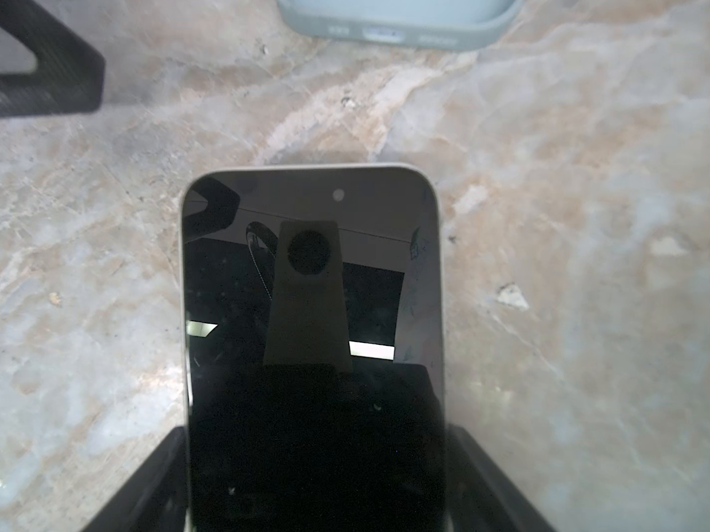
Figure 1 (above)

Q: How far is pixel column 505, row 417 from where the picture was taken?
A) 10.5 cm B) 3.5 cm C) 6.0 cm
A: A)
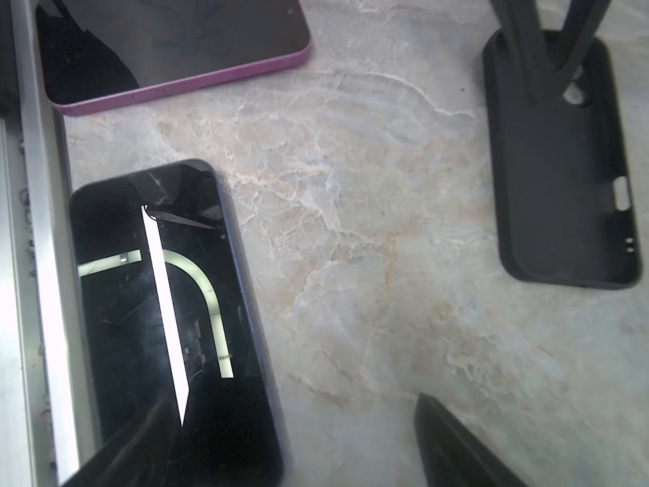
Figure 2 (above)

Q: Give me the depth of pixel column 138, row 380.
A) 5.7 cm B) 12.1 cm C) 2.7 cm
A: B)
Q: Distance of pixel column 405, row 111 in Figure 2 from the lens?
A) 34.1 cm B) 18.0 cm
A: B)
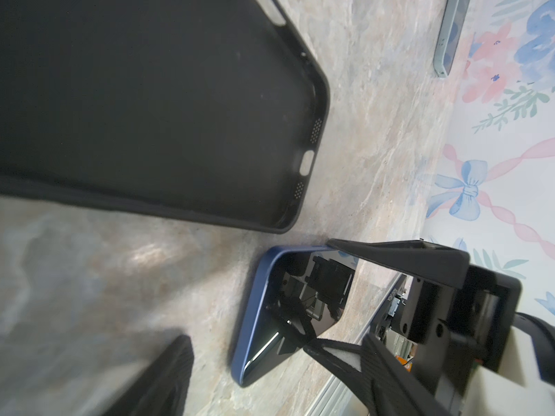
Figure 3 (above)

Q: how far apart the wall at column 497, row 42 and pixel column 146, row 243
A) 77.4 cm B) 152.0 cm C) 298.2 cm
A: A)
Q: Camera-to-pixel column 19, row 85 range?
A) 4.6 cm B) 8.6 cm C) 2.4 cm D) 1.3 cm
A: A)
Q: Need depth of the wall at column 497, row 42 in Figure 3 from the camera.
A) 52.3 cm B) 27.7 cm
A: A)
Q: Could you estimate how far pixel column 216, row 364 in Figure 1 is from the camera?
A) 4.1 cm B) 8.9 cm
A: B)
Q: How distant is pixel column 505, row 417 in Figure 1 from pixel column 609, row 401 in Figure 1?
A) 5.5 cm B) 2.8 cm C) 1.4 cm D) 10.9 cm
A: B)
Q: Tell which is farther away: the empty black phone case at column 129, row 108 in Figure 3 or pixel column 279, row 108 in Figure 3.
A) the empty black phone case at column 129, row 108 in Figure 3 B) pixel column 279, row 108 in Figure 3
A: B)
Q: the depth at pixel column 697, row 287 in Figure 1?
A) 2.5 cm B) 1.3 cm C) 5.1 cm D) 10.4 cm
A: D)
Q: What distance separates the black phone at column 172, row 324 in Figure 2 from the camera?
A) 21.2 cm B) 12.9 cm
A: B)
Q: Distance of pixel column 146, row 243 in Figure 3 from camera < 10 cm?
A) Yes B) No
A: A)
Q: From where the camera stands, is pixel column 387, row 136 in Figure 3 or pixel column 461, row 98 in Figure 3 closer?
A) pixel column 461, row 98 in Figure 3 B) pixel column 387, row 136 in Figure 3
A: B)
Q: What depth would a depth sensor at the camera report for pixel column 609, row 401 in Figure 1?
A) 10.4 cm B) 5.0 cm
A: A)
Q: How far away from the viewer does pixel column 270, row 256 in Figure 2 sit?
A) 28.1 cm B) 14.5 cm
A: B)
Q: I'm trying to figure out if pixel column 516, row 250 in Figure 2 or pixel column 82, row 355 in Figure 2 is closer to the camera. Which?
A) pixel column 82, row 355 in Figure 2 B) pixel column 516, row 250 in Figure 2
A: A)
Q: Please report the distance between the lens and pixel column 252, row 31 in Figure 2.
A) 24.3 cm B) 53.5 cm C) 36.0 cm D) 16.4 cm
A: D)
